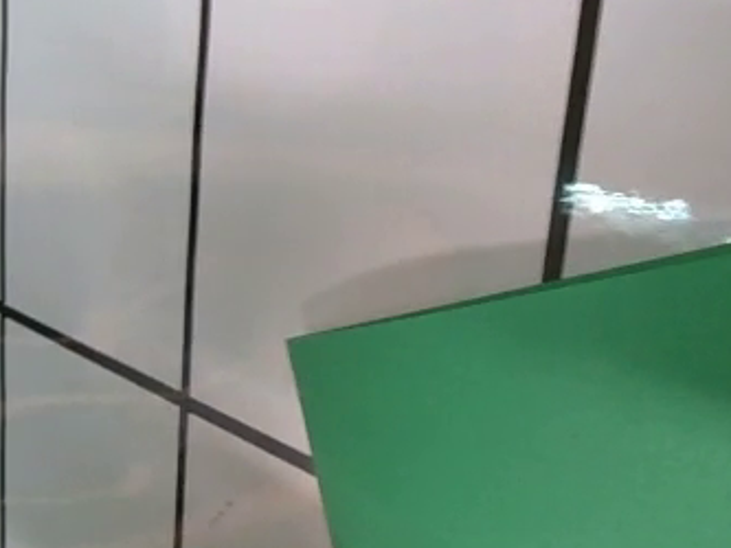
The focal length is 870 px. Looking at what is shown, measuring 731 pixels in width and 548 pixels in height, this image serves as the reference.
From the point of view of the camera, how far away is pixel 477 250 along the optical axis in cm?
14.9

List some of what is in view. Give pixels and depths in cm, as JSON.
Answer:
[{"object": "paper", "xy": [569, 441], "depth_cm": 13.6}]

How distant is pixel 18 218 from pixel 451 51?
0.172 meters

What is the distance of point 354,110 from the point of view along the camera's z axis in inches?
6.62

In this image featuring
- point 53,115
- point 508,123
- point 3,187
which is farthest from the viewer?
point 3,187

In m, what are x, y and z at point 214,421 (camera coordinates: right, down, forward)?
(-0.035, 0.035, 0.209)

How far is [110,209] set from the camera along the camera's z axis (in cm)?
23.5

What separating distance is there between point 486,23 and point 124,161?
0.382 feet

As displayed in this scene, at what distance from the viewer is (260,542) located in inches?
7.84

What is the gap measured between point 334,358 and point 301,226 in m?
0.028

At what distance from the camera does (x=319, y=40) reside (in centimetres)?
17.4

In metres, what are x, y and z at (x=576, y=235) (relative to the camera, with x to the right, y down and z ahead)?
(0.033, -0.006, 0.134)

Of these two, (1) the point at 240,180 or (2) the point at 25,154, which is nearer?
(1) the point at 240,180

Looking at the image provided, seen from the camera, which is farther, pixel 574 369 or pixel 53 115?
pixel 53 115

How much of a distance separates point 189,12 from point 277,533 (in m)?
0.119

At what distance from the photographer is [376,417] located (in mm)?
168

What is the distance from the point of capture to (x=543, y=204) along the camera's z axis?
139mm

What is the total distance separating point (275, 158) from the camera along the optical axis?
0.609ft
